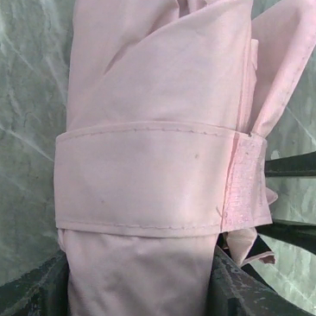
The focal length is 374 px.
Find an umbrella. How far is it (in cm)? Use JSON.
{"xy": [155, 167], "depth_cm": 9.6}
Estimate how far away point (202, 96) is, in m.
0.096
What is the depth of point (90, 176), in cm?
10.1
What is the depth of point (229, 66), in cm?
10.0
